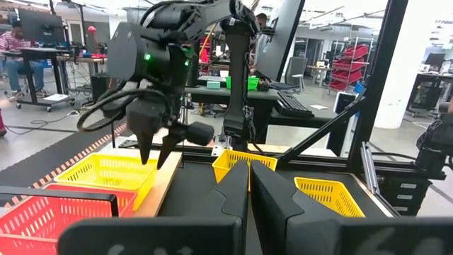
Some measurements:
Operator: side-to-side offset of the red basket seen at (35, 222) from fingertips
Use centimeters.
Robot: Left: 30.5 cm
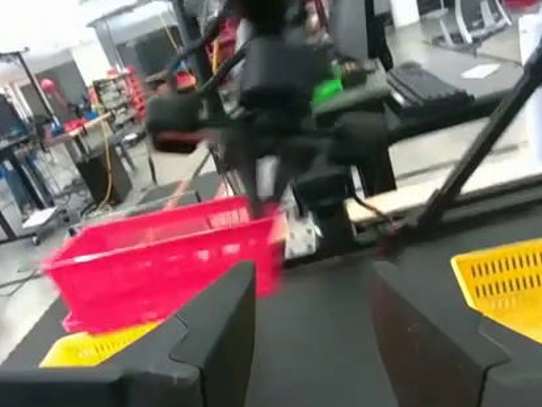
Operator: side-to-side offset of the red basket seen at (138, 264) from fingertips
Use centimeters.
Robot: Left: 11.2 cm
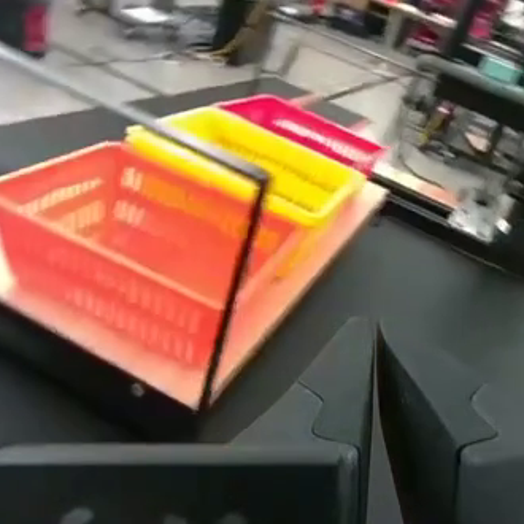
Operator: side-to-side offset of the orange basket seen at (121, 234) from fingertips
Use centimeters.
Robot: Left: 16.5 cm
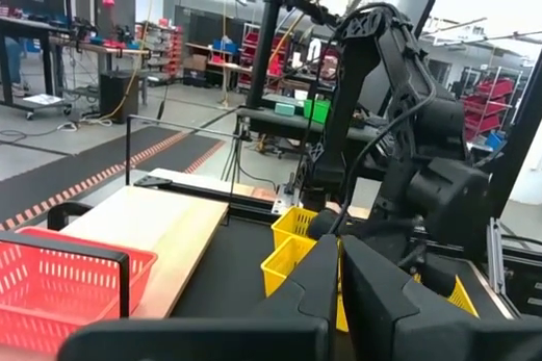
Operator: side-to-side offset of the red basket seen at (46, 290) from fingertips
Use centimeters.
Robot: Left: 30.5 cm
